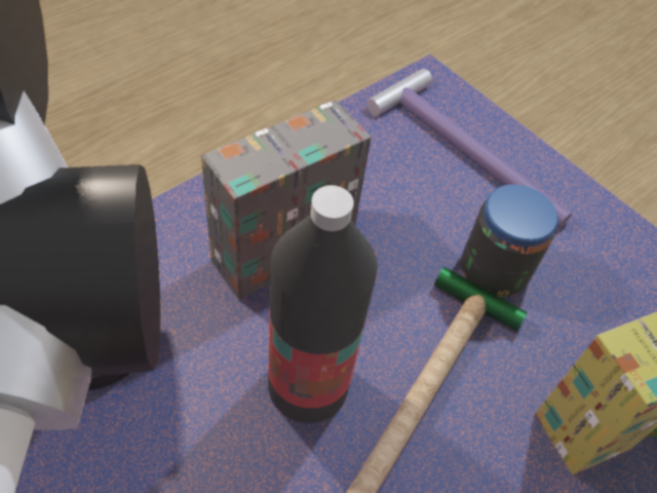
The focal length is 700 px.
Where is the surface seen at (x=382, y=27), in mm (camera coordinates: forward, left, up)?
(2210, -170, 691)

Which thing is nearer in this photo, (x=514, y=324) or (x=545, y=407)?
(x=545, y=407)

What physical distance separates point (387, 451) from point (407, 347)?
0.450 ft

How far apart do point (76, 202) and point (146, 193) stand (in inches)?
2.22

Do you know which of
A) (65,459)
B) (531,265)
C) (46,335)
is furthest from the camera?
(531,265)

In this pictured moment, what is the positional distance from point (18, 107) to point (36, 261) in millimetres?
82

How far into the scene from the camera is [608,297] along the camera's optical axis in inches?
33.97

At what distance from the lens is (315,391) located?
67.4 centimetres

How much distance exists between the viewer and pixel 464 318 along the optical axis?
79.8cm

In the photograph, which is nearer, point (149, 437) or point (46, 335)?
point (46, 335)

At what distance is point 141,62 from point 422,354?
60.41 inches

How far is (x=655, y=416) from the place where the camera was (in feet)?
2.102

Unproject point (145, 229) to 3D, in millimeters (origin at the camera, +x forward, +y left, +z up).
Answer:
(363, 95, 9)

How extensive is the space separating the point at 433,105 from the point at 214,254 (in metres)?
0.427

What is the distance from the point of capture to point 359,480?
68.2 centimetres

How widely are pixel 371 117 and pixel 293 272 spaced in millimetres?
522

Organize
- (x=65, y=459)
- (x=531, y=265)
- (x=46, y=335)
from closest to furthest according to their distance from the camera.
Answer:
(x=46, y=335) → (x=65, y=459) → (x=531, y=265)

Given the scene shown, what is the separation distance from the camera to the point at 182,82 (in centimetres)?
198.6

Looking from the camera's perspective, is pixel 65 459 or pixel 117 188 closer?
pixel 117 188

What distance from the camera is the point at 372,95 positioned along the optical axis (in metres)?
1.046

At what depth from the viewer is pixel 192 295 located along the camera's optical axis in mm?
817

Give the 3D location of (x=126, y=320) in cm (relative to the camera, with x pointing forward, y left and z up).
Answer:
(32.2, 9.3, -3.4)

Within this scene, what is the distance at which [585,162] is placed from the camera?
192.7 cm
